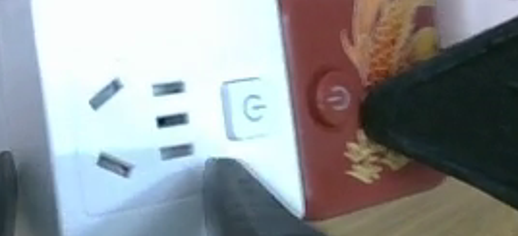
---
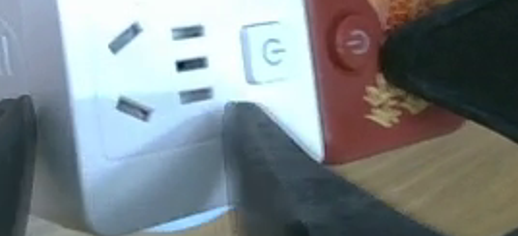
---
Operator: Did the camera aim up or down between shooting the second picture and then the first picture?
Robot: up
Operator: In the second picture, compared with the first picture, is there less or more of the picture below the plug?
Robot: more
